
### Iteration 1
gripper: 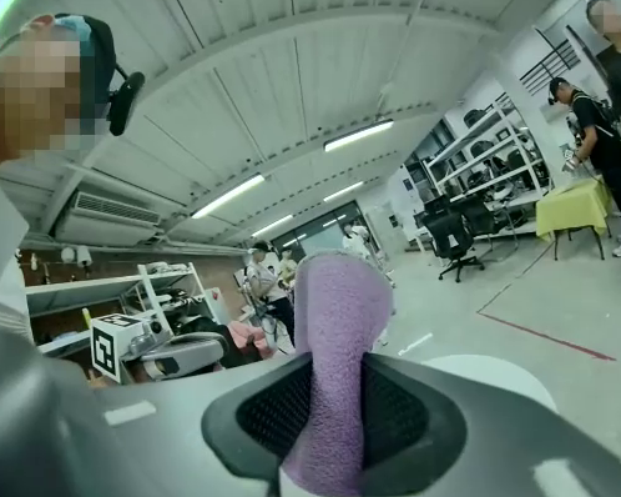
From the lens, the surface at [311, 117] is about 249 cm away.
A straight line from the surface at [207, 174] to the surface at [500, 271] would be 423 cm long.
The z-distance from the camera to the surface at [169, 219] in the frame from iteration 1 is 308 cm.
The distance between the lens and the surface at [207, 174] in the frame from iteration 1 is 266 cm.

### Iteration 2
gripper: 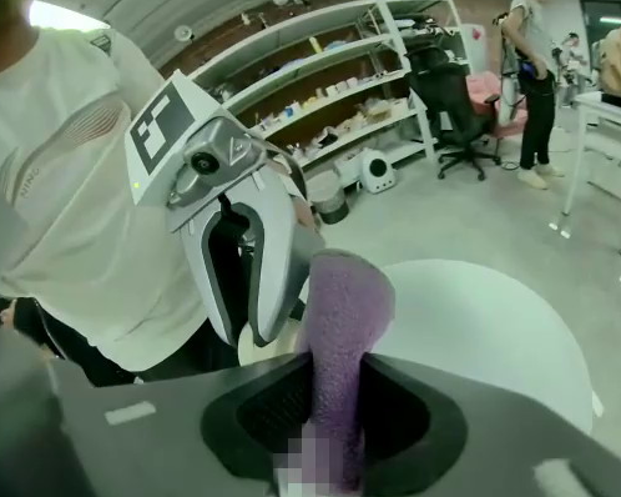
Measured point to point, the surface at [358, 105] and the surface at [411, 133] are 89 cm apart.
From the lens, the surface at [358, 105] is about 195 cm away.
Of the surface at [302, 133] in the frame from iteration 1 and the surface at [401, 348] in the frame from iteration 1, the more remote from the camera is the surface at [302, 133] in the frame from iteration 1.
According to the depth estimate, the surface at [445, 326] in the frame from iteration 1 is 146 cm from the camera.
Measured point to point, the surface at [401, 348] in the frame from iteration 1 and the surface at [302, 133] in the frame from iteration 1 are 322 cm apart.
